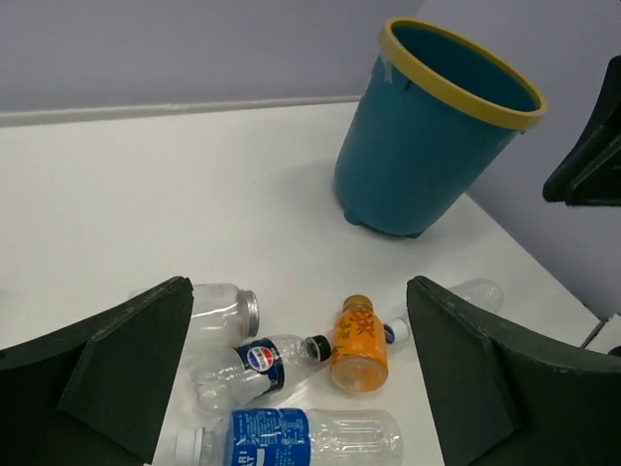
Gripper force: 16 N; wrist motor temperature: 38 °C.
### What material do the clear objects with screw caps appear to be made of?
They appear to be made of transparent plastic.

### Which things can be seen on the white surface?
Several bottles, a clear jar and a bin.

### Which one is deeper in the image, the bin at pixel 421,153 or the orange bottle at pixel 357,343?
The bin.

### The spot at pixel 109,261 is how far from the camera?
Roughly 455 millimetres.

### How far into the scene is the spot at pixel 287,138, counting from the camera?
Roughly 749 millimetres.

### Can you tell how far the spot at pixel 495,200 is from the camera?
Roughly 857 millimetres.

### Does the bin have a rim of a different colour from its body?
Yes, its rim is a different colour from its body.

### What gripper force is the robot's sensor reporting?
The reported gripper force is 16 N.

